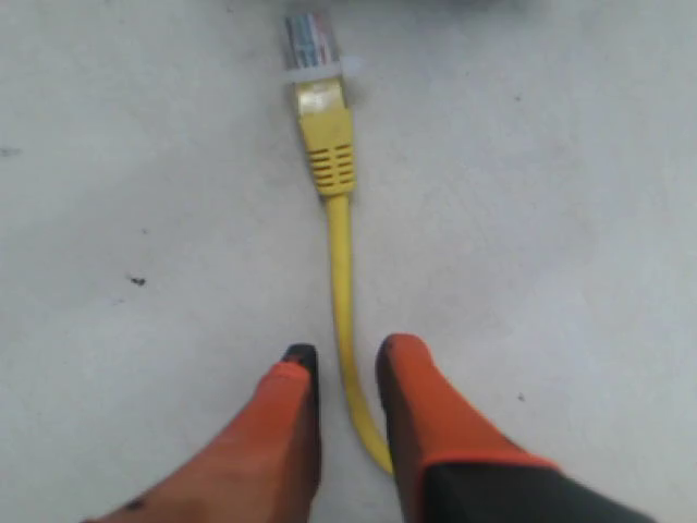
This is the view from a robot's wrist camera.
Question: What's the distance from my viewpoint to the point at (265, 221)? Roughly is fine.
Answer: 130 mm.

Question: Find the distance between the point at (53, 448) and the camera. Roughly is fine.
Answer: 134 mm.

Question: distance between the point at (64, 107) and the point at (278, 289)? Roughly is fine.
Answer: 63 mm.

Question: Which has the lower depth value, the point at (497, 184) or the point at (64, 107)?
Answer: The point at (64, 107).

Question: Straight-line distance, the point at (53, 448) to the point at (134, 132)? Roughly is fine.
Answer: 81 mm.

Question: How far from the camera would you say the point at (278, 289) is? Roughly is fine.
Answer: 135 mm.

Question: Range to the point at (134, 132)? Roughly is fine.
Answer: 121 mm.

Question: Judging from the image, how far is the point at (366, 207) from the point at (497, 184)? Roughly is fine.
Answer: 34 mm.

